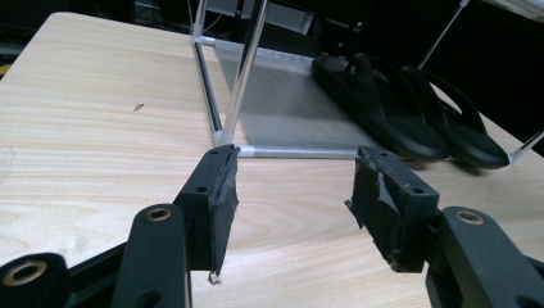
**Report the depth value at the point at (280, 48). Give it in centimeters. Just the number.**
116

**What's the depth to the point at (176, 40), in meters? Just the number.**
0.42

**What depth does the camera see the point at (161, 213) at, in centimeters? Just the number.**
7

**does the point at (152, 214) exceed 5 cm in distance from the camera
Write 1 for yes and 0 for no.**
1

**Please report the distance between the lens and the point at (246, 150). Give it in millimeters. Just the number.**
260

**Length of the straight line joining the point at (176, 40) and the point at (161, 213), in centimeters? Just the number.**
41

